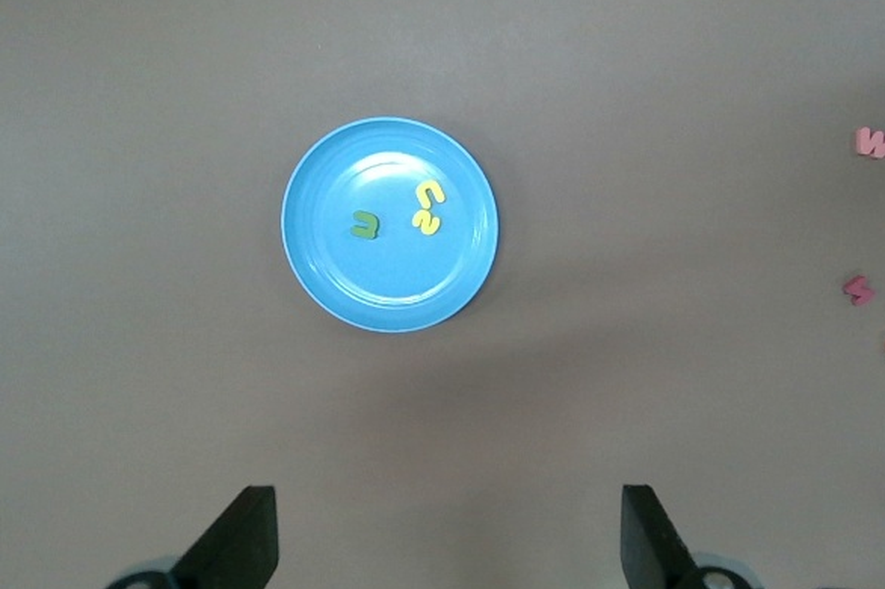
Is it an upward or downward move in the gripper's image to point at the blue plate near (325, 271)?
Up

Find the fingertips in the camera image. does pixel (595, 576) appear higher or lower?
Lower

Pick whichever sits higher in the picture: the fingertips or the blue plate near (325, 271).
The blue plate near (325, 271)

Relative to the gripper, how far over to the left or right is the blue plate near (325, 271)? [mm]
144 millimeters to the left

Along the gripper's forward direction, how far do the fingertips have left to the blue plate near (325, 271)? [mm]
Approx. 392 millimeters

